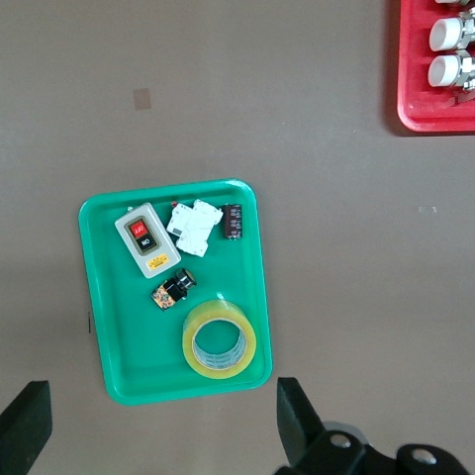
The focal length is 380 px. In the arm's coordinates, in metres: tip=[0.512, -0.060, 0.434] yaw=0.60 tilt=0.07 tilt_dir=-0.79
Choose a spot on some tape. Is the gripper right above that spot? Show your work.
Tape: at (230, 363)
Going straight down, the gripper lands at: (180, 242)
Gap right in the picture ≈ 0.072 m
Gap up in the picture ≈ -0.189 m
Picture right, in the arm's axes = (cos(yaw), sin(yaw)) = (cos(0.60), sin(0.60)) = (0.825, 0.565)
Picture up, in the arm's axes = (-sin(yaw), cos(yaw)) = (-0.565, 0.825)
Move = gap right · picture right + gap up · picture up = 0.072 · (0.825, 0.565) + (-0.189) · (-0.565, 0.825) = (0.166, -0.115) m
Goal = tip + move = (0.512, -0.060) + (0.166, -0.115) = (0.678, -0.175) m
Length of the move = √(0.166² + (-0.115)²) = 0.202 m
Lined up (within 0.02 m)? 0.202 ≥ 0.02, so no
